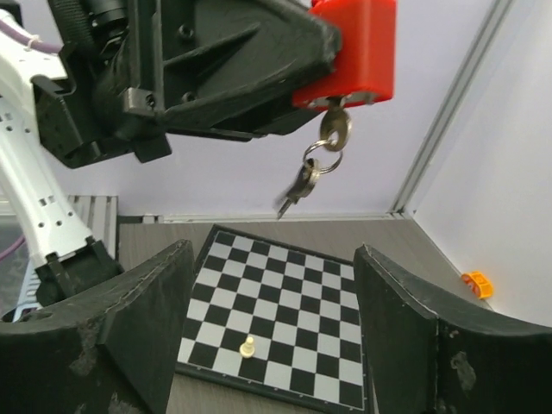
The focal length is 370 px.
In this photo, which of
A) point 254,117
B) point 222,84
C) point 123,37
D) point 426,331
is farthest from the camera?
point 123,37

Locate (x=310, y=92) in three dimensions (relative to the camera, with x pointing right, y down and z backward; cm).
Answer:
(1.2, -3.8, -12.3)

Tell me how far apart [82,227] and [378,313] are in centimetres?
44.2

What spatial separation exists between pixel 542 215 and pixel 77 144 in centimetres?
76.7

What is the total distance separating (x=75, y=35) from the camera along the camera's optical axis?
0.237m

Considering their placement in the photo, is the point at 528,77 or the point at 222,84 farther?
the point at 528,77

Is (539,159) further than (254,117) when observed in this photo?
Yes

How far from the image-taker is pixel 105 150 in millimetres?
286

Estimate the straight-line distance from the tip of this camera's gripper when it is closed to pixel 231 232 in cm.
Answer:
59.7

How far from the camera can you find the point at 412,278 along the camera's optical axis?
0.344 ft

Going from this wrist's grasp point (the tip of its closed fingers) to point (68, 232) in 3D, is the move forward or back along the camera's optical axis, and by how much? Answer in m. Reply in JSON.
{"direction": "forward", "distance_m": 0.297}

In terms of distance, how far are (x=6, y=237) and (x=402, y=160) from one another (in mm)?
857

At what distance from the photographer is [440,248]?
2.972 feet

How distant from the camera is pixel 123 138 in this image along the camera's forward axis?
267mm

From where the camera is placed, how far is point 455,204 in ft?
2.859

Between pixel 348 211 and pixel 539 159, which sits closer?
pixel 539 159

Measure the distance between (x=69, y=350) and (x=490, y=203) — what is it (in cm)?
87.6

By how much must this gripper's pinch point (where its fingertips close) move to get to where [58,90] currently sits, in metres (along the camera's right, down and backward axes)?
(-0.156, -0.102, -0.119)

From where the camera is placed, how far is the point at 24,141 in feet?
1.430

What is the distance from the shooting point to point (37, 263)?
0.436 meters

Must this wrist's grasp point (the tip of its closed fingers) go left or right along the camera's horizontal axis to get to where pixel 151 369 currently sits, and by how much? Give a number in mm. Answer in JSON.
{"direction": "left", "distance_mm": 33}

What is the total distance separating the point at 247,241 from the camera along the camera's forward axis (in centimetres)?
73.0

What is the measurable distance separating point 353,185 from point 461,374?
2.978 ft

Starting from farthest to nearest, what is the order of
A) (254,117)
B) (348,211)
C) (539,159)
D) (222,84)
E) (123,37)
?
(348,211)
(539,159)
(123,37)
(254,117)
(222,84)

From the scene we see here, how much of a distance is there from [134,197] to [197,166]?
0.494ft

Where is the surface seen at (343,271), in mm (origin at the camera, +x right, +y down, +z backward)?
(131, 124, -721)

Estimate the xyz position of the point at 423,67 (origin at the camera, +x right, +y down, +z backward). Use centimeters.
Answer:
(31.7, -30.0, -79.5)
